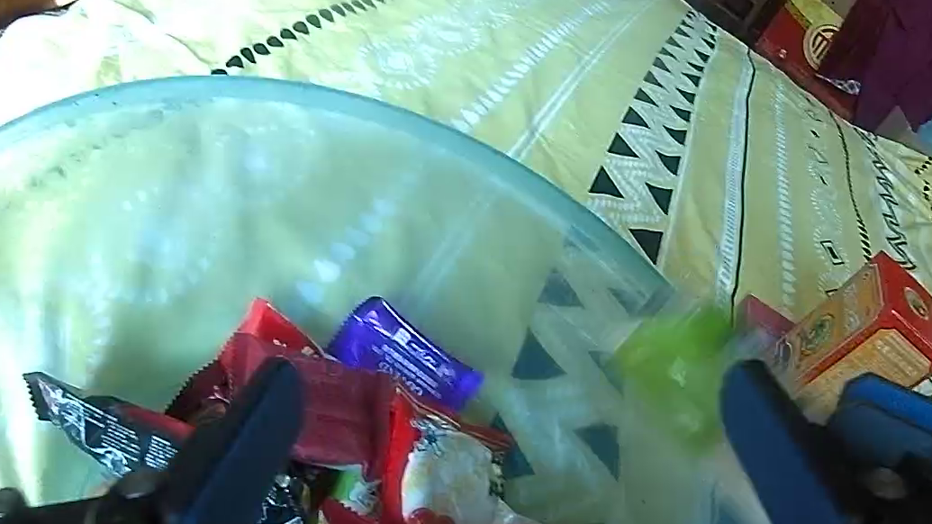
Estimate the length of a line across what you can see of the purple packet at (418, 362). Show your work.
Actual size ≈ 7.6 cm
Edge pixels: (344, 320), (477, 395)
Apparent size = √((477 - 344)² + (395 - 320)²) = 153 px
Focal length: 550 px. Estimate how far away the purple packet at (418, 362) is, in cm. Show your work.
Distance from the camera = focal length · actual size / apparent size = 550 · 7.6 / 153 = 27.3 cm
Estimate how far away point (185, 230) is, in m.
0.272
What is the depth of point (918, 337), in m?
0.284
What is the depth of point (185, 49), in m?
0.370
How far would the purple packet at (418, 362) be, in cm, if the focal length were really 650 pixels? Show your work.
Distance from the camera = focal length · actual size / apparent size = 650 · 7.6 / 153 = 32.3 cm
